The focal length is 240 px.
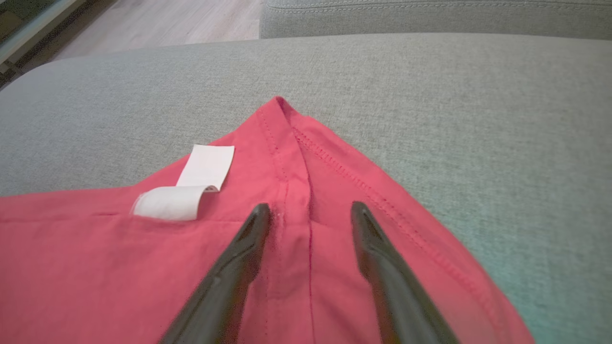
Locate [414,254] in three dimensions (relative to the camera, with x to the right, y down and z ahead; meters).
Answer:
(0.044, 0.026, 0.095)

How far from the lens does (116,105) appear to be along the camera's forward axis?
0.728 feet

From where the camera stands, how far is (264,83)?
186 mm

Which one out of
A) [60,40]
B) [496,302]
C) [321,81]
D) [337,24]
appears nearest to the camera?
[496,302]

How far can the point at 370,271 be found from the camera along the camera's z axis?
8.2cm

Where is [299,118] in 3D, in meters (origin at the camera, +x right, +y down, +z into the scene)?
(-0.004, -0.043, 0.141)

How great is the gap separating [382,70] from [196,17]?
151.4 centimetres

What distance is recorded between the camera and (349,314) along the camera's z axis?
0.087m

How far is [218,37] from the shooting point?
1.056m

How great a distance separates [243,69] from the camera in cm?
20.7

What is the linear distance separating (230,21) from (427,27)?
115.9 centimetres

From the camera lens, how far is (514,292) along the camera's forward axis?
0.277ft

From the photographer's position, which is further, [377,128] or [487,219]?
[377,128]

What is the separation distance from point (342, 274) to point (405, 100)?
0.112m

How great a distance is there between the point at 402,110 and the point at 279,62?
12.0 centimetres

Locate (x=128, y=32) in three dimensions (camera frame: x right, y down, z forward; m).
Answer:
(-1.086, -0.969, 1.385)

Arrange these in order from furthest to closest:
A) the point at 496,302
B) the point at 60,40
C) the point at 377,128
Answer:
the point at 60,40, the point at 377,128, the point at 496,302

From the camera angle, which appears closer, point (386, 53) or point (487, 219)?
point (487, 219)

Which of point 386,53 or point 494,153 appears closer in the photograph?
point 494,153

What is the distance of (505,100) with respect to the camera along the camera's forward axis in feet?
0.428

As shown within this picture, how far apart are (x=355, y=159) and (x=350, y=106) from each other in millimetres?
47

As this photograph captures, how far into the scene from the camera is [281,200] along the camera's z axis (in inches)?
4.50

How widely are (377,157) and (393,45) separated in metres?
0.124
